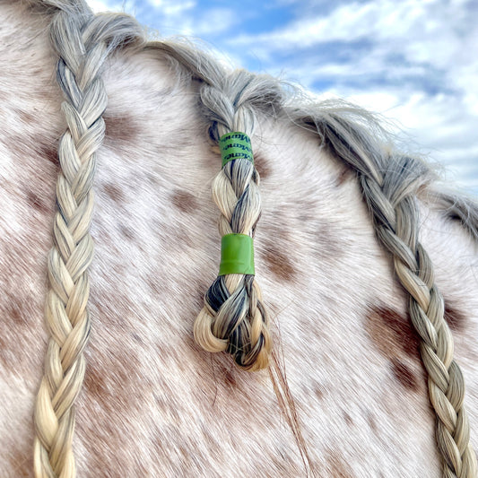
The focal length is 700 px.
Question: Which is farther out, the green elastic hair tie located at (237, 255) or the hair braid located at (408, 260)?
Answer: The hair braid, by depth.

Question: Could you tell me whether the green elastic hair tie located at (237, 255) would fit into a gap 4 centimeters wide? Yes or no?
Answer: Yes.

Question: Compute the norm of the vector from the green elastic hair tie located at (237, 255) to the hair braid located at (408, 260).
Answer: 12.9 centimeters or so.

